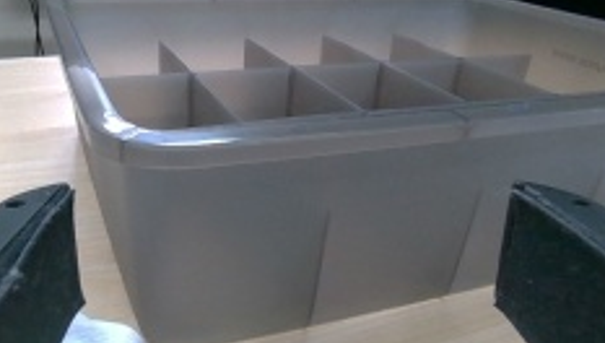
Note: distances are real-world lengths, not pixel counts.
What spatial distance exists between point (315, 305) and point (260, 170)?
61 mm

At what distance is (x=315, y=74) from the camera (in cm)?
32.2

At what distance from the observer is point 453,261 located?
211 millimetres

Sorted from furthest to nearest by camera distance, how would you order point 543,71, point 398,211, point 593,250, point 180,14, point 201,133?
point 543,71 → point 180,14 → point 398,211 → point 201,133 → point 593,250

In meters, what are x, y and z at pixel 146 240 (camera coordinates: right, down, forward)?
(-0.044, 0.019, 0.154)

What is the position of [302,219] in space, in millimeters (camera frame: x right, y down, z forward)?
(-1, 14, 169)

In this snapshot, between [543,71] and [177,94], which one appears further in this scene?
[543,71]

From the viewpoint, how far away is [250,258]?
16.9cm

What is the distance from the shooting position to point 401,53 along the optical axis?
0.411 metres

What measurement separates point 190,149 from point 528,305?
0.261ft

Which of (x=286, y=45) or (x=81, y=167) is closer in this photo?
(x=81, y=167)

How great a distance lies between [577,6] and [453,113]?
4.090 feet

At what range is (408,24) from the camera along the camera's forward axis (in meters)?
0.425

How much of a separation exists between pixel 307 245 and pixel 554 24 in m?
0.281

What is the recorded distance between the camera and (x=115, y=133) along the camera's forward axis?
13.4 centimetres

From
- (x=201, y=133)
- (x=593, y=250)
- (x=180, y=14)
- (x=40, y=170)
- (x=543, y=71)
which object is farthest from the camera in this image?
(x=543, y=71)

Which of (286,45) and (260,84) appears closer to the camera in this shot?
(260,84)

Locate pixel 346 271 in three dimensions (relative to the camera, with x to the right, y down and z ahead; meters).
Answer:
(0.014, 0.033, 0.189)

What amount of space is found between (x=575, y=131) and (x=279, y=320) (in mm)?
118

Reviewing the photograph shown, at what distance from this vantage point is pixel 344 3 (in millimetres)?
400

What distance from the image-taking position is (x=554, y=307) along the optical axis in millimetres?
89

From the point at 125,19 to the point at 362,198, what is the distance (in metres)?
0.223

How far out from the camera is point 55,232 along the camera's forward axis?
0.084 m
